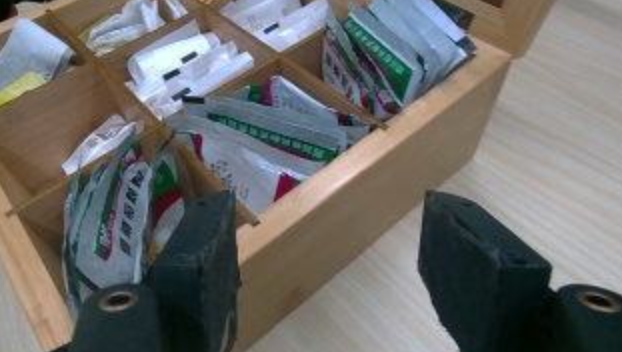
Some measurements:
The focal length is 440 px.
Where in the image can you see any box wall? column 369, row 195
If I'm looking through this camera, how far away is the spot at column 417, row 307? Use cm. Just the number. 21.4
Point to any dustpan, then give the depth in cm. No dustpan in this image.
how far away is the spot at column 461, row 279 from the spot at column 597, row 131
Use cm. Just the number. 25.7
